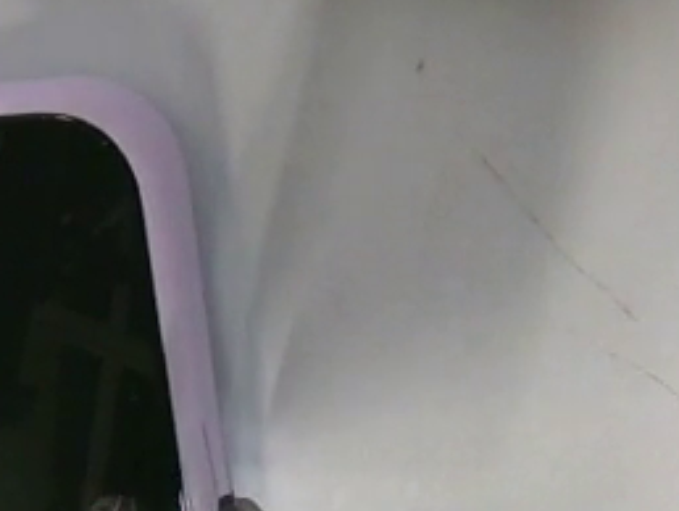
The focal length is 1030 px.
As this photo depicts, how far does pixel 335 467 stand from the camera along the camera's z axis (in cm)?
15.7

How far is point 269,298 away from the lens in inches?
5.94

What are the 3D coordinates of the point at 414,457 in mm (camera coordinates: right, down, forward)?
(11, 30, 154)

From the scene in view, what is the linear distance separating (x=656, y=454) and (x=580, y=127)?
0.046 metres

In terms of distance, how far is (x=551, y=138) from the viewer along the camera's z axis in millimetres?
135

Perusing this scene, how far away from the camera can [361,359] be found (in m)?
0.150

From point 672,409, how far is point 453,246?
0.036 metres

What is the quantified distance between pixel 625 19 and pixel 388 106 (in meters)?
0.029

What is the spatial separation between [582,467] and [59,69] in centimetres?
9.3

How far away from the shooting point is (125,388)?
0.498 feet

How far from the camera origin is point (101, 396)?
0.153 m

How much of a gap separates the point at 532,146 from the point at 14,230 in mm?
72

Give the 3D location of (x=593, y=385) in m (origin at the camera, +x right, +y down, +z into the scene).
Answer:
(0.033, 0.018, 0.144)

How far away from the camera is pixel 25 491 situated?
163 mm

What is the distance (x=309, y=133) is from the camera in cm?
14.2

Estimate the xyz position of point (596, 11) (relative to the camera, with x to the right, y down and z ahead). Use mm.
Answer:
(29, -28, 129)

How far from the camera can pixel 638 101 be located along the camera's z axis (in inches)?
5.17
